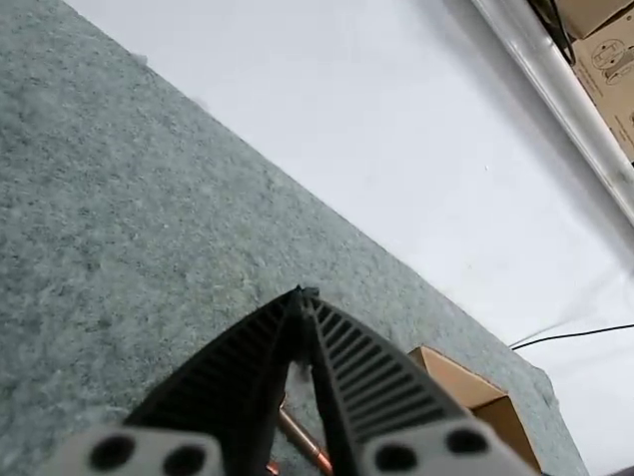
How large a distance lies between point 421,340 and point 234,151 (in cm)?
27.3

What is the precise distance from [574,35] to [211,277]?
1.060 feet

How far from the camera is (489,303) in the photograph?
2.084 ft

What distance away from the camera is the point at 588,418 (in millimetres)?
864

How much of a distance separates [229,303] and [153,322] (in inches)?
2.37

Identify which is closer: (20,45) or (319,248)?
(20,45)

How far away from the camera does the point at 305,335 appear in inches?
4.85

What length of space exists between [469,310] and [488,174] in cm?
22.7

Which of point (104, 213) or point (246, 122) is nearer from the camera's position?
point (104, 213)

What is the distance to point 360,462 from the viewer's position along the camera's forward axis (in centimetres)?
7.2

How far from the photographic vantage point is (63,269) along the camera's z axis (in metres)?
0.22

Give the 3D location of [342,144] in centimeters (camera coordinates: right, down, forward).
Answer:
(2.7, -9.7, 46.3)

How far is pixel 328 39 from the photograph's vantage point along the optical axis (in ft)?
1.30

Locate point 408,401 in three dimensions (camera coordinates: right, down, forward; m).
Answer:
(0.018, 0.032, 0.087)

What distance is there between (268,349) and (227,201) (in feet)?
0.89

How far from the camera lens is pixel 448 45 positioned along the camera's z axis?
1.332ft

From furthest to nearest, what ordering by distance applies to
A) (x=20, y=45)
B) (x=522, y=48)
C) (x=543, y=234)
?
(x=543, y=234), (x=522, y=48), (x=20, y=45)

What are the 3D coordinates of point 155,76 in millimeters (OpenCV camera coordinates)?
(-143, -143, 401)

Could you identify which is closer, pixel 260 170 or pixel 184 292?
pixel 184 292

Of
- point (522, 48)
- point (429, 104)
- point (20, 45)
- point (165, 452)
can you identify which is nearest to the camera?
point (165, 452)

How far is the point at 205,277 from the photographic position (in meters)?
0.29

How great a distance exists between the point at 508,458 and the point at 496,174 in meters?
0.47

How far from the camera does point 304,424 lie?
0.28 metres
